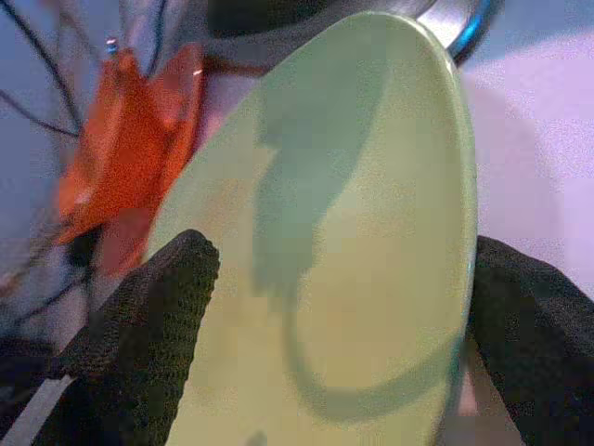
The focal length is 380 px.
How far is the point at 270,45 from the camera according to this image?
0.788 ft

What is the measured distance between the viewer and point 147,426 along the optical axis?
0.221ft

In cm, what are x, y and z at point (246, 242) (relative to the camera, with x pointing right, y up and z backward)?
(-2.7, -0.7, -18.8)

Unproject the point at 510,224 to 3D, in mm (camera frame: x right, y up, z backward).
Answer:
(59, 2, -104)

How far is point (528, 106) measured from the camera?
4.29 inches

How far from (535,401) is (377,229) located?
6.4 centimetres

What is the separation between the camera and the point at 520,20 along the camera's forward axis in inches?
4.60

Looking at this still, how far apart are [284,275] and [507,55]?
11.1 centimetres

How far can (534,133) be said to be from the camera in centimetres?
10.6

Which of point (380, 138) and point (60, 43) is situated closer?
point (380, 138)

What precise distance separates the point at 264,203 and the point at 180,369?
113mm

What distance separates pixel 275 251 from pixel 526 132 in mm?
104

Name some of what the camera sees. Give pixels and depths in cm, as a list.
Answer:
- green plate [343,224]: 13.6 cm

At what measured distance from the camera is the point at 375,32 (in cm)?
12.6

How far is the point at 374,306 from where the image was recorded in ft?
0.36

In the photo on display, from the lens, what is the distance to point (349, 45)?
5.50 inches

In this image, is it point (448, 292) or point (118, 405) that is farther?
point (448, 292)

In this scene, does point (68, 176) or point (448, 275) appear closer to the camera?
point (448, 275)
